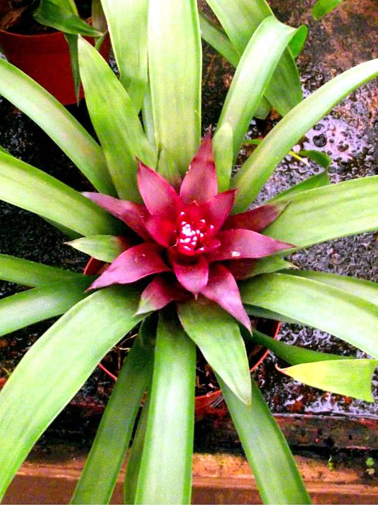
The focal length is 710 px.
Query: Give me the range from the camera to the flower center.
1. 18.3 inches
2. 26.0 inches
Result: 1
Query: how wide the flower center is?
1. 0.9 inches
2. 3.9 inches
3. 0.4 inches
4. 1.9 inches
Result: 1
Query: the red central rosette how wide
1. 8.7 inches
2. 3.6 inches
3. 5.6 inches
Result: 3
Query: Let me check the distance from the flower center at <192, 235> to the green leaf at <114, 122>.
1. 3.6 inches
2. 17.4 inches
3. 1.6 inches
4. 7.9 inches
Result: 1
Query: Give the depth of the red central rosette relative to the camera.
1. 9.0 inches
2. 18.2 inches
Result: 2
